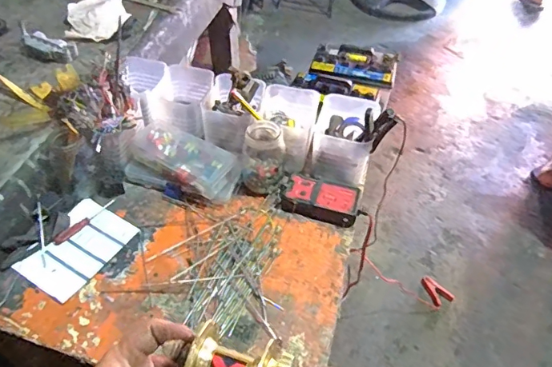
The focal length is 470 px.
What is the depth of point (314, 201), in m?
0.675
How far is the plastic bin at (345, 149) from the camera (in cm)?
72.4
